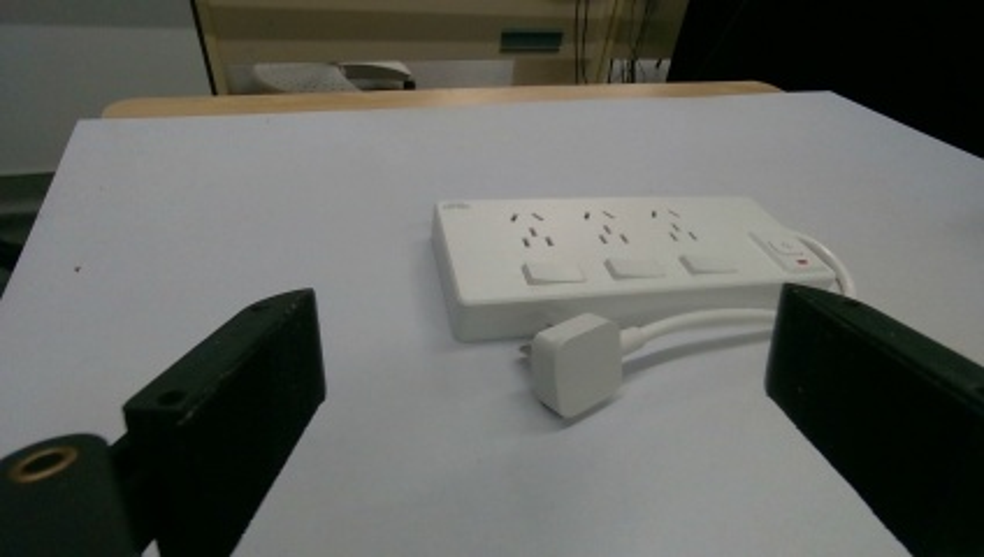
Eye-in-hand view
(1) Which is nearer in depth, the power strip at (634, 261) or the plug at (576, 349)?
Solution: plug
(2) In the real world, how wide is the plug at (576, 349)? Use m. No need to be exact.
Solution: 0.04
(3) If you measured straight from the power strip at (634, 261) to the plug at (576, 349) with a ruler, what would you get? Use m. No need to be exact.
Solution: 0.08
